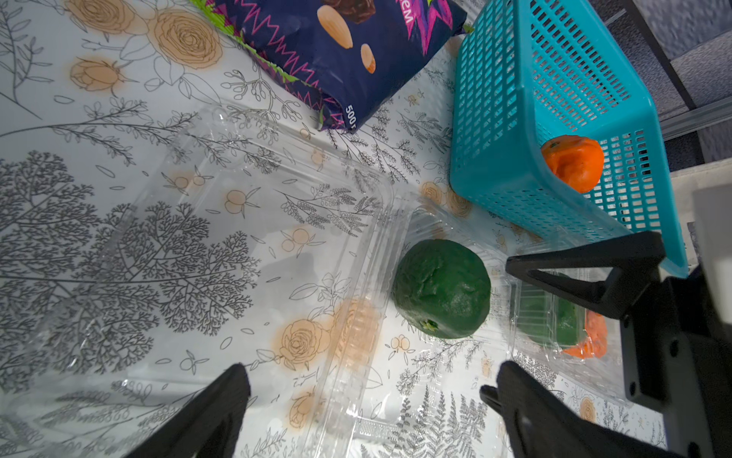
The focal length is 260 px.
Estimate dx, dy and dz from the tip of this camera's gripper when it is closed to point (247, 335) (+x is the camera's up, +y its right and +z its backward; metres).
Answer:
(-0.012, -0.075, -0.062)

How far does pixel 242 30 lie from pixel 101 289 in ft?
0.52

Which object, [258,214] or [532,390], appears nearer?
[532,390]

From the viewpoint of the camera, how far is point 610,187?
1.281ft

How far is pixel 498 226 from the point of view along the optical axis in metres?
0.31

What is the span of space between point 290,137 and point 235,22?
70 mm

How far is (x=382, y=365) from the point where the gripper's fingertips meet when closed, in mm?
117

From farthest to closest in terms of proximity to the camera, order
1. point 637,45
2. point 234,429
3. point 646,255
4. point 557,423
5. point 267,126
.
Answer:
point 637,45 > point 267,126 > point 646,255 > point 234,429 > point 557,423

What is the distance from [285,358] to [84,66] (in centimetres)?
19.3

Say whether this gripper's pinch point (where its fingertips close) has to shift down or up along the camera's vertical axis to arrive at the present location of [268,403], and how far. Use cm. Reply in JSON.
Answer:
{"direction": "down", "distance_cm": 5.0}

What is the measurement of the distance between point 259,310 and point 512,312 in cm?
27.1

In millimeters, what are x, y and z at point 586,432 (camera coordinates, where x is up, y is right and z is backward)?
(-43, 48, -57)

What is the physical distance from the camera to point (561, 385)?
1.036ft

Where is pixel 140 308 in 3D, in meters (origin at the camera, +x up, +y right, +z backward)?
(-0.040, -0.121, -0.135)

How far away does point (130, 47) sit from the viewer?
0.500 ft

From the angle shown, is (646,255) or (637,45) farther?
(637,45)

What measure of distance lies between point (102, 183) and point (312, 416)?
0.18 m

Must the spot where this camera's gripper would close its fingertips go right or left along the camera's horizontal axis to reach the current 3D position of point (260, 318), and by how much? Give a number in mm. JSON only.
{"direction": "left", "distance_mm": 69}

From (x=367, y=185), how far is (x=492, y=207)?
0.14m

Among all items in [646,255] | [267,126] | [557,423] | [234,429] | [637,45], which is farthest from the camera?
[637,45]

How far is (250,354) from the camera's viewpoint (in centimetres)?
15.7

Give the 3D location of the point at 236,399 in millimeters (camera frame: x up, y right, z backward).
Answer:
(-55, -46, -88)

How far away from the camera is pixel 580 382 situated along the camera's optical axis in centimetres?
32.5

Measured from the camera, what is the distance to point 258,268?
0.17m

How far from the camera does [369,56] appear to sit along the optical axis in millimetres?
185

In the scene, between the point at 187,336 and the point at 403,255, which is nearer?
the point at 187,336

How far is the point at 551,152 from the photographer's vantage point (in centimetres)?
33.1
